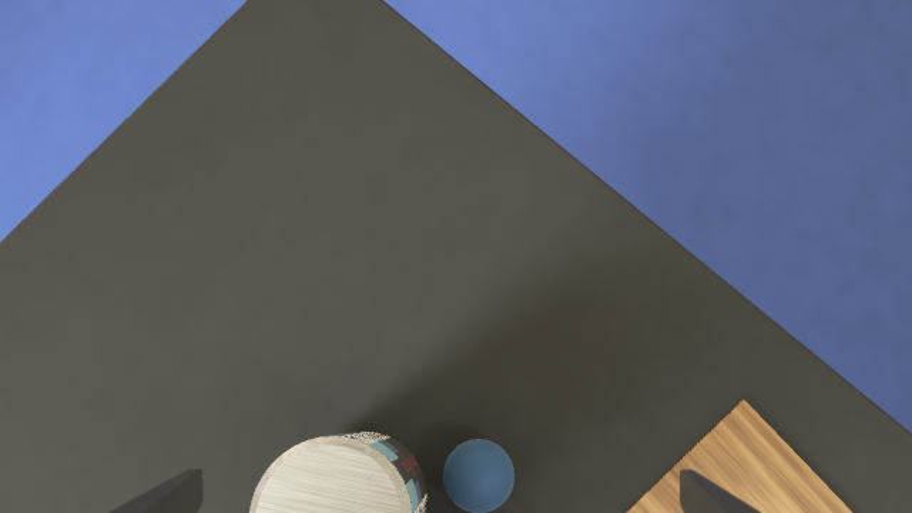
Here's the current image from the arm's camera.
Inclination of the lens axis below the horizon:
78 deg
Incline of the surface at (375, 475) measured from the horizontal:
1 deg
